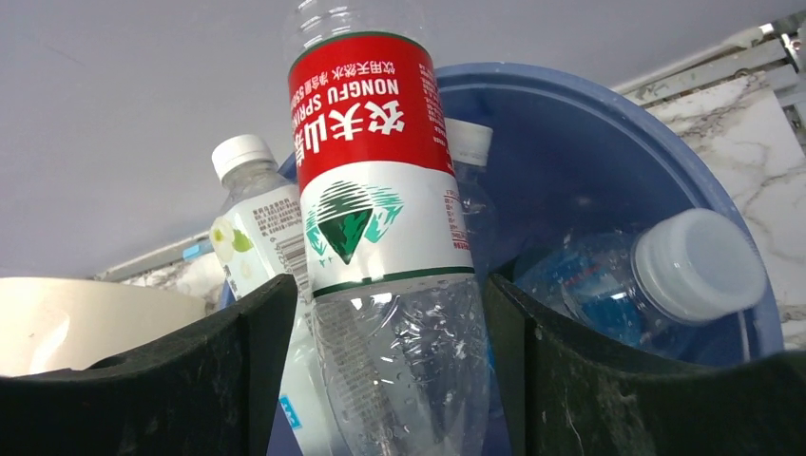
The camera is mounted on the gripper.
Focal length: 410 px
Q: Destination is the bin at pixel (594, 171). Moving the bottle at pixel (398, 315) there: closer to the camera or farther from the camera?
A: farther
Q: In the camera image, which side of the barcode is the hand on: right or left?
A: right
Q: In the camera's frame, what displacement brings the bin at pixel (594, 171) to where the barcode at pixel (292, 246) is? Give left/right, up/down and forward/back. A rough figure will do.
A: 0.14 meters left / 0.04 meters down / 0.02 meters back
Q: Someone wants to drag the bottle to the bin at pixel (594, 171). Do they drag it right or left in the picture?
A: right
